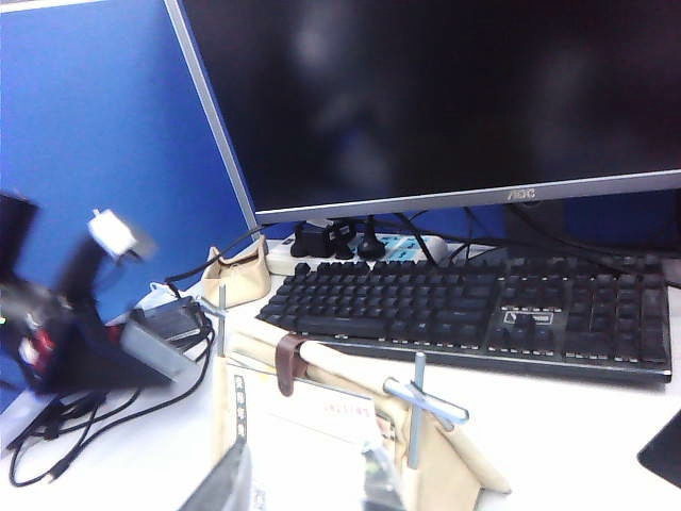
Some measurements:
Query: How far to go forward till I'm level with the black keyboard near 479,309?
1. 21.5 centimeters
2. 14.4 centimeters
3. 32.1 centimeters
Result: 3.
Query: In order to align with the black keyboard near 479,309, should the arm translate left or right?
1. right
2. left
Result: 1.
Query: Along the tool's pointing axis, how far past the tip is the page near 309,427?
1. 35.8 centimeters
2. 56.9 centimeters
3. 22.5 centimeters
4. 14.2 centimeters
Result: 4.
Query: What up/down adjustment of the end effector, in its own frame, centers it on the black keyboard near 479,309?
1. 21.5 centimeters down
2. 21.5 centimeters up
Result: 1.
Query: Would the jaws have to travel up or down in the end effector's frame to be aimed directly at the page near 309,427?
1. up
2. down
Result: 2.
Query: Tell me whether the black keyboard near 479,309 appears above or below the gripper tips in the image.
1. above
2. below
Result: 1.
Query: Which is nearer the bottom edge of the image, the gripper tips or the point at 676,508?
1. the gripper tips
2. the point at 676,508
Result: 2.
